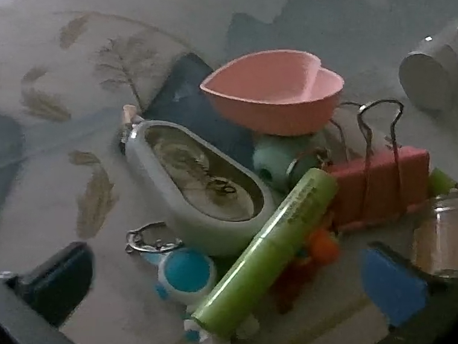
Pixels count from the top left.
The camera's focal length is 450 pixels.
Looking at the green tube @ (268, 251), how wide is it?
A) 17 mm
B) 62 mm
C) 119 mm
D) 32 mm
A)

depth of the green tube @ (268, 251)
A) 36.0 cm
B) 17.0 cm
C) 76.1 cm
B)

